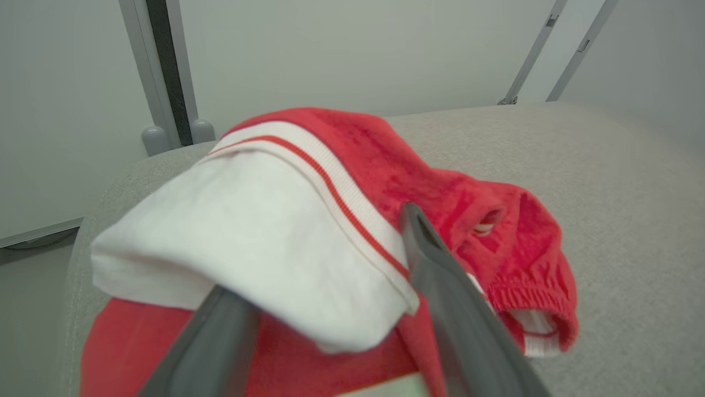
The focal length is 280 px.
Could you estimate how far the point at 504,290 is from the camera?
146mm

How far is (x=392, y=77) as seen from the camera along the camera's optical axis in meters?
0.673

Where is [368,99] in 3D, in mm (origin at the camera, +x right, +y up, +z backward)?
(39, 247, -685)

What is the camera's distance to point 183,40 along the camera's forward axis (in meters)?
0.416

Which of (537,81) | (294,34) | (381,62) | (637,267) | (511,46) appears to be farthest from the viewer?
(537,81)

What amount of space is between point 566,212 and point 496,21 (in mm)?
690

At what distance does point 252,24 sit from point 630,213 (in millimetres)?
577

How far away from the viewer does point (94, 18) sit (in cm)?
34.1

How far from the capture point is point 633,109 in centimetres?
70.8

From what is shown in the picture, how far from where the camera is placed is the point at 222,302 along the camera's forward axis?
6.5 cm

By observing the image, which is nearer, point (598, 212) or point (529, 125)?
point (598, 212)

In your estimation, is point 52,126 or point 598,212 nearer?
point 598,212

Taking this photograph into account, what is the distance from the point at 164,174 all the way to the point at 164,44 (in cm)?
29.7

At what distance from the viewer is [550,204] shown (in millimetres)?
260

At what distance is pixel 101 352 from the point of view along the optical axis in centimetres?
9.2

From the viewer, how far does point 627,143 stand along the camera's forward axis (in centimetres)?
44.1

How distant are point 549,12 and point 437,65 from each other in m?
0.422

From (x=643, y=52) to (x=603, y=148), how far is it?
545mm

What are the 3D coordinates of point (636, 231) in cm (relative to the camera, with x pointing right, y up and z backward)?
(27.2, -3.1, -25.4)

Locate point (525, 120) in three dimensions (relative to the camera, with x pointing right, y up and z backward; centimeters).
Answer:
(28.3, 12.9, -44.6)

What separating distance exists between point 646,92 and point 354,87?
76.0 cm

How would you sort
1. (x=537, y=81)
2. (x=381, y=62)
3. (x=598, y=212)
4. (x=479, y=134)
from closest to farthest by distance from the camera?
(x=598, y=212) → (x=479, y=134) → (x=381, y=62) → (x=537, y=81)

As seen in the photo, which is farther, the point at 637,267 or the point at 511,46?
the point at 511,46
